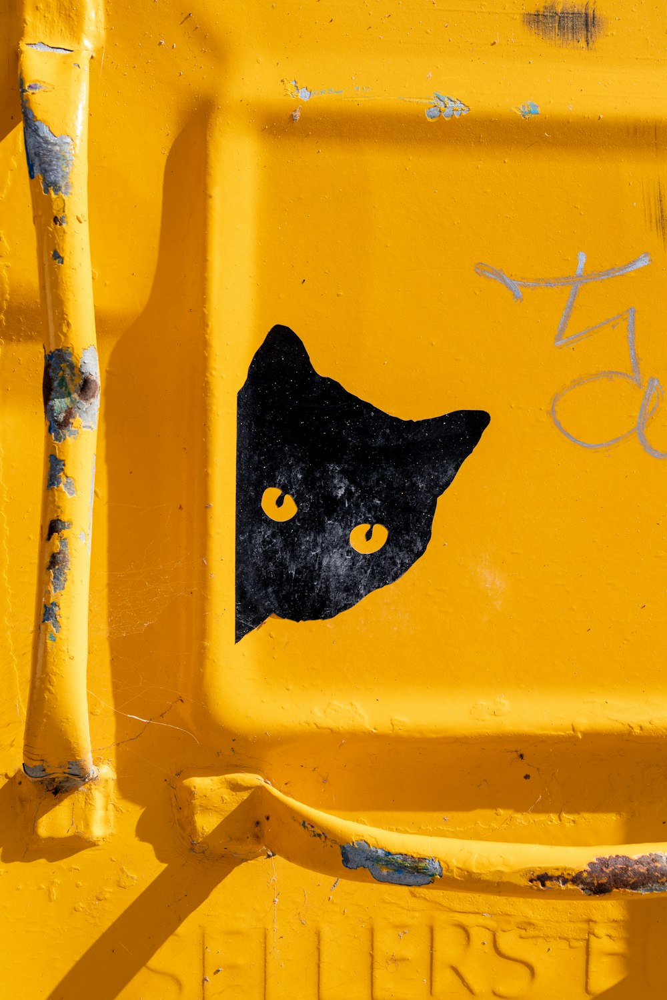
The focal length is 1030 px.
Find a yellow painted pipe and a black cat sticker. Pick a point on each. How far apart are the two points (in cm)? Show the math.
Yellow painted pipe: at (61, 407), depth ≈ 33.3 cm
Black cat sticker: at (329, 488), depth ≈ 37.3 cm
Gap in the image plane ≈ 9.0 cm
Depth gap = 37.3 - 33.3 = 4.0 cm
Distance = √(gap in the image plane² + depth gap²) = √(9.0² + 4.0²) = 9.8 cm
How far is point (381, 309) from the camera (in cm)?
37.5
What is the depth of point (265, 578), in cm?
37.0
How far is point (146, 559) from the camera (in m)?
0.37
